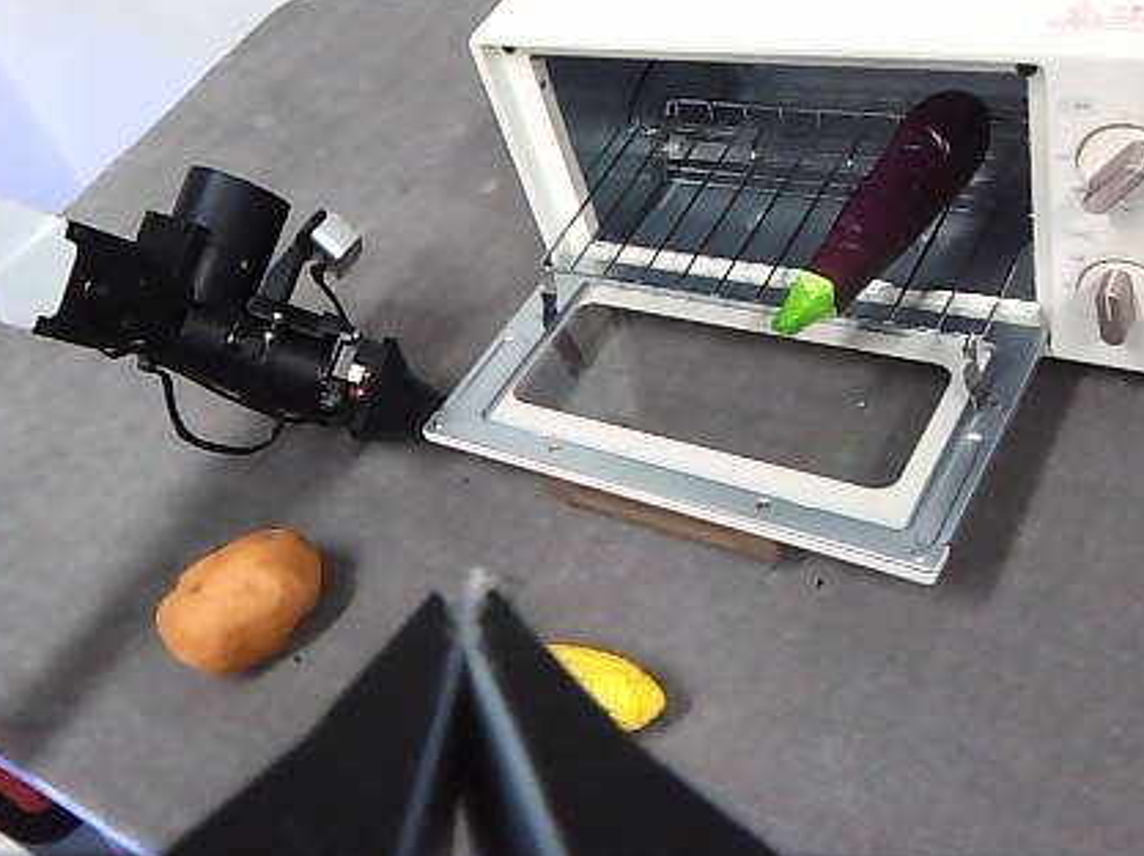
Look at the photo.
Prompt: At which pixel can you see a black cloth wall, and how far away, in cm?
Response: No black cloth wall visible.

Prompt: Depth of the knobs at [1123, 168] from the viewer?
Response: ~51.0 centimetres.

Prompt: I need the width of the eggplant.
Response: ~3.9 centimetres.

